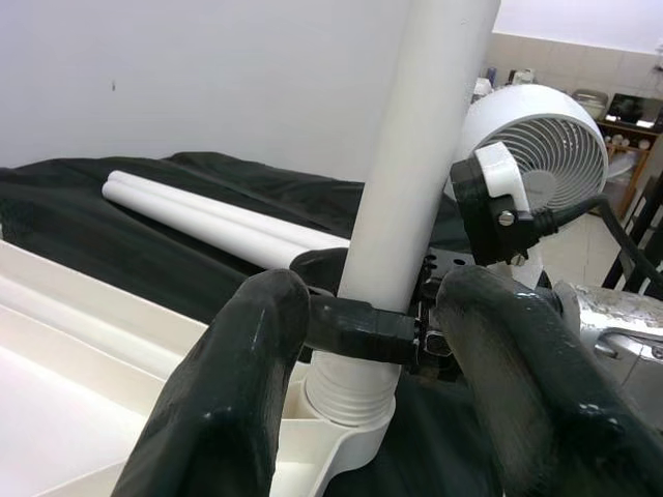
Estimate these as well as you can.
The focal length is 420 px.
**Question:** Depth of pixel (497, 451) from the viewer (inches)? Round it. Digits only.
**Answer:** 3

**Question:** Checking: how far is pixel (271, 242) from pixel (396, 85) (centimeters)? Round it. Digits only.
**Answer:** 27

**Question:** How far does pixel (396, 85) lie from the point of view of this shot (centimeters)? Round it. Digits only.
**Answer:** 19

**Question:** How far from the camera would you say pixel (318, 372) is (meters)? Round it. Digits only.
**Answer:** 0.23

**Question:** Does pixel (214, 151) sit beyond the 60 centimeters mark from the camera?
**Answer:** Yep

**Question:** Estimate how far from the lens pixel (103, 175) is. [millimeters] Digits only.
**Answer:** 596

